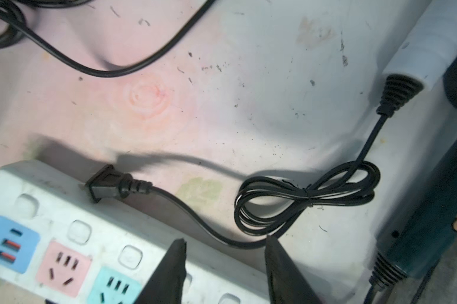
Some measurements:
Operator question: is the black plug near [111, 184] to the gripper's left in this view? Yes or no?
yes
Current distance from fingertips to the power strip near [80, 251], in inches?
It's 4.8 in.
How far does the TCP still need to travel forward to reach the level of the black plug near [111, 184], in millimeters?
55 mm more.
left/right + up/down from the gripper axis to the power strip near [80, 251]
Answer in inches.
Move 4.2 in left and 2.1 in down.
